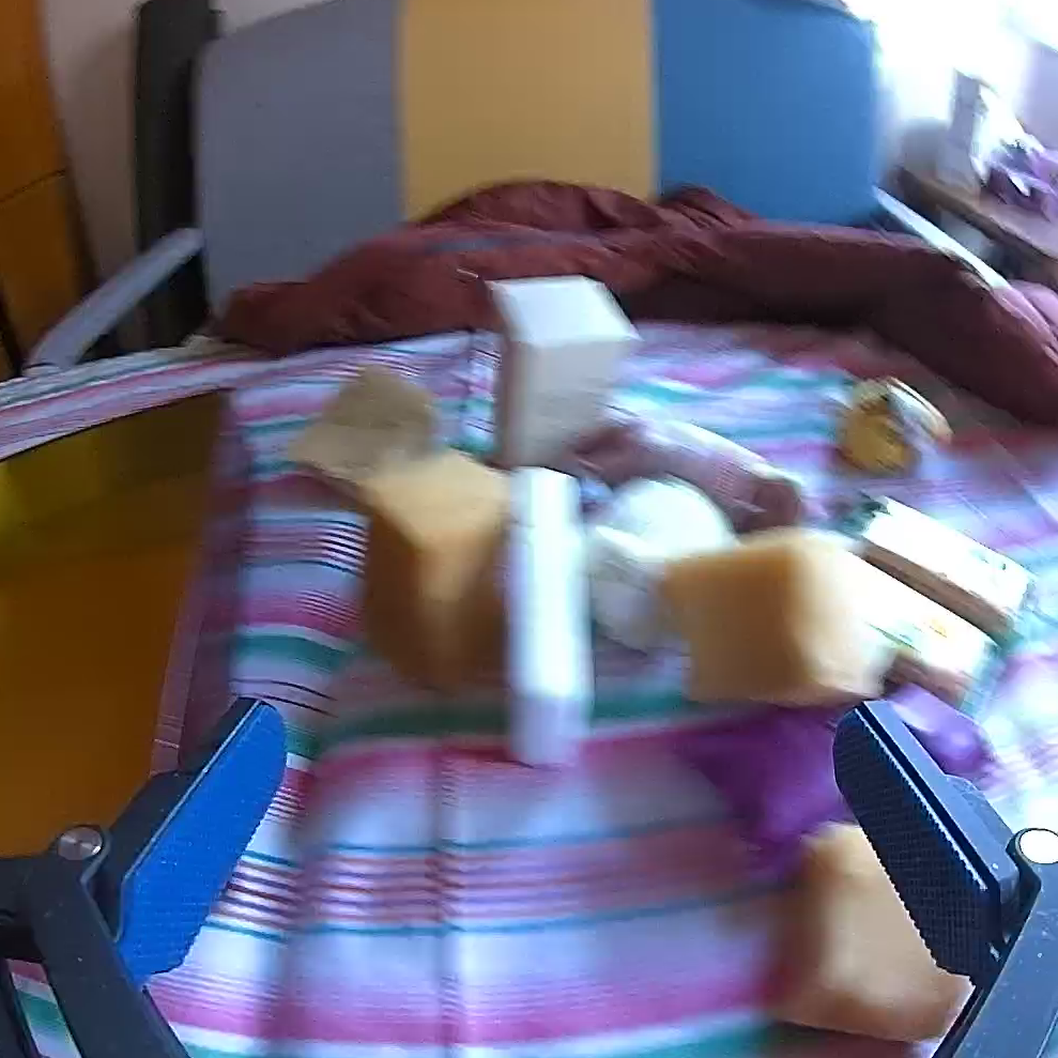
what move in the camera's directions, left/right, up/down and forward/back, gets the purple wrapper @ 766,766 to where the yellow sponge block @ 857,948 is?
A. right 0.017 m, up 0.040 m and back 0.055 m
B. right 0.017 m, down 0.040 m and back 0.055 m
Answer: B
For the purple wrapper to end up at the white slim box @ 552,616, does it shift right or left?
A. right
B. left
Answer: B
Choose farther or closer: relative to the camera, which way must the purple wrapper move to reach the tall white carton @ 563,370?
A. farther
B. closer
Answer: A
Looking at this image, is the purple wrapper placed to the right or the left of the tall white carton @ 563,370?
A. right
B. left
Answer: A
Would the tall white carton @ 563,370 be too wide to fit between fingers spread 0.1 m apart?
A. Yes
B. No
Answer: B
